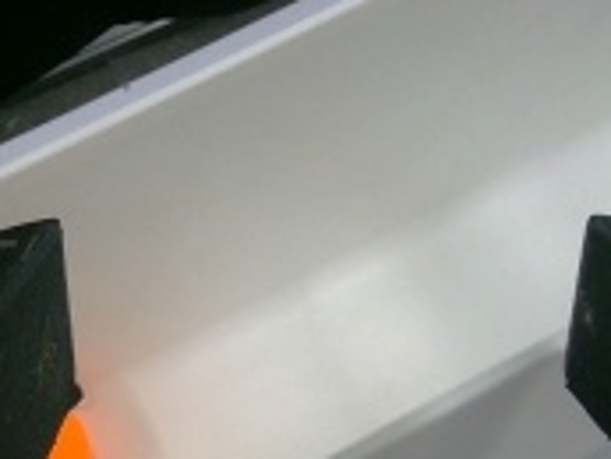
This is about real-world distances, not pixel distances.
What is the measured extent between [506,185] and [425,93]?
0.058m

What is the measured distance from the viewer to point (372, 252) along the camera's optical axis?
247 mm

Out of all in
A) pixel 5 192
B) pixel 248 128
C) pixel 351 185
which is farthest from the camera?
pixel 351 185

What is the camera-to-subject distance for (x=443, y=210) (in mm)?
249

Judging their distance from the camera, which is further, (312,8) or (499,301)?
(312,8)

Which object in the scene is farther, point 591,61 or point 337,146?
point 591,61

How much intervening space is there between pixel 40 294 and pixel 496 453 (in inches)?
3.94

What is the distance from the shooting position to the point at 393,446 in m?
0.121

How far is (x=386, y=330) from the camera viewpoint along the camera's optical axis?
23.7 cm

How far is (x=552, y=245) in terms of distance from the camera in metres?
0.244

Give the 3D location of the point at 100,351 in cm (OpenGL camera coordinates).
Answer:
(-6.0, -3.6, -22.2)

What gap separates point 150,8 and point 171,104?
3.361ft

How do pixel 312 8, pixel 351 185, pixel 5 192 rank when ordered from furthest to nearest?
1. pixel 312 8
2. pixel 351 185
3. pixel 5 192

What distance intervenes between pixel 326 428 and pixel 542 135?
113 millimetres

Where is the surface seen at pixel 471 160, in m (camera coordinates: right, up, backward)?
(0.050, 0.021, -0.240)

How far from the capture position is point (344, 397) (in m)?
0.228

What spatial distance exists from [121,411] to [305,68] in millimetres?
120

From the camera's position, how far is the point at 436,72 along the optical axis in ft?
0.681

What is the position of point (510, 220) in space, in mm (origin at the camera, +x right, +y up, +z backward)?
(66, 3, -251)

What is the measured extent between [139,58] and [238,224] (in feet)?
3.677

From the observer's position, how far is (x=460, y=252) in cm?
24.8

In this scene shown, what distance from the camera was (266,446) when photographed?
0.222 m
